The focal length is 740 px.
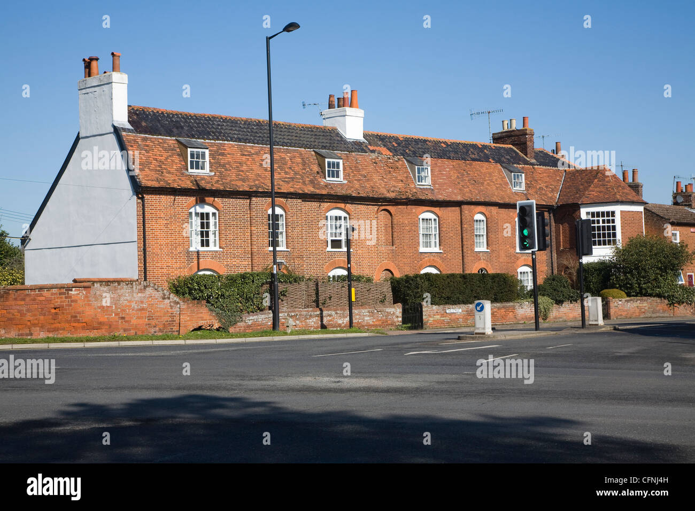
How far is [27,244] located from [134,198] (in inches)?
399

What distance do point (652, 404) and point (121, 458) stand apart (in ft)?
23.3

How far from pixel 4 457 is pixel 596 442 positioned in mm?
5860

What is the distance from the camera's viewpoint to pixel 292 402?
1035 cm

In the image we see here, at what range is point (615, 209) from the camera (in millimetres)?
45594

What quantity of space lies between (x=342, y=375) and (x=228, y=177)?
2228 cm

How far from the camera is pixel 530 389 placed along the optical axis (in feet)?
38.2

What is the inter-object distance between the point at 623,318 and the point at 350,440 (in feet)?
116

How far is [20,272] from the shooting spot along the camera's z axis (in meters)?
47.8

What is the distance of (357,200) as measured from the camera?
38219mm

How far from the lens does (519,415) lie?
9281 mm

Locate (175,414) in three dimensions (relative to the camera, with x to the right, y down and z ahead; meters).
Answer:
(-2.20, 2.03, 9.41)

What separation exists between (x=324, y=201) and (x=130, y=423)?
94.7 ft

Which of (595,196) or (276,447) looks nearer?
(276,447)

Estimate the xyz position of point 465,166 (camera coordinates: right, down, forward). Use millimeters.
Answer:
(7126, -5381, 44562)

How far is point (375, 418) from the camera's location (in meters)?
9.06

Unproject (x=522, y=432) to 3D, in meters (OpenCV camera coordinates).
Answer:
(1.92, 1.95, 8.09)

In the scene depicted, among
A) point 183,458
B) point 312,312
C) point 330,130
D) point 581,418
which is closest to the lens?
point 183,458

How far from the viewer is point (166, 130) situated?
34562 mm

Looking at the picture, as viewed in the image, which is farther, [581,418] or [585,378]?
[585,378]

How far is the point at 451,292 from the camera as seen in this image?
36750mm

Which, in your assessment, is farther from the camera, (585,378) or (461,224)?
(461,224)

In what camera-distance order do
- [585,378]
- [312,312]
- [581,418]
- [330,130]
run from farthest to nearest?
[330,130], [312,312], [585,378], [581,418]
